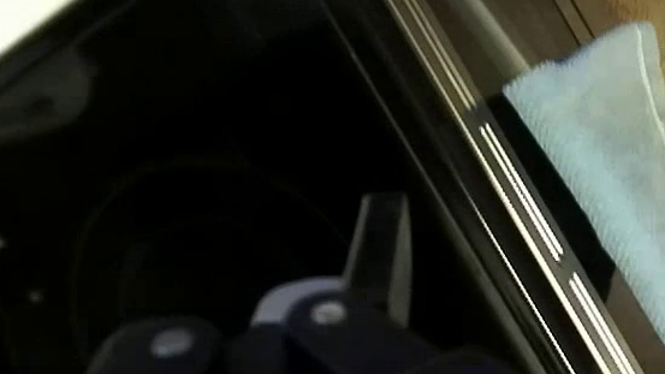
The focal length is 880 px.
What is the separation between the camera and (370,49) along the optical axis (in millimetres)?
527

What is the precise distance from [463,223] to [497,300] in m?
0.052

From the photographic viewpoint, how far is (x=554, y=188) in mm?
638

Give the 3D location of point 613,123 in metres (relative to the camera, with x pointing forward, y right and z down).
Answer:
(0.603, 0.199, -0.045)

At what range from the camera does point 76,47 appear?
1.971 ft

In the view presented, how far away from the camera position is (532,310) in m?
0.525

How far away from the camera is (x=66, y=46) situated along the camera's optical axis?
0.605 meters

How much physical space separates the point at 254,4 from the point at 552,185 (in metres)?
0.253

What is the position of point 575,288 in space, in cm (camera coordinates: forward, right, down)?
(58.5, 16.5, 6.9)

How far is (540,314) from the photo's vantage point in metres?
0.526

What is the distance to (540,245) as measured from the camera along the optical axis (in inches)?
22.32

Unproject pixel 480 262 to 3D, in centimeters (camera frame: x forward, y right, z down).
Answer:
(52.8, 8.9, 4.6)

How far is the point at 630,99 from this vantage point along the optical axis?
0.679 m

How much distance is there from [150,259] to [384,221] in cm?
49.3

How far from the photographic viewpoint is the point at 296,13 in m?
0.536
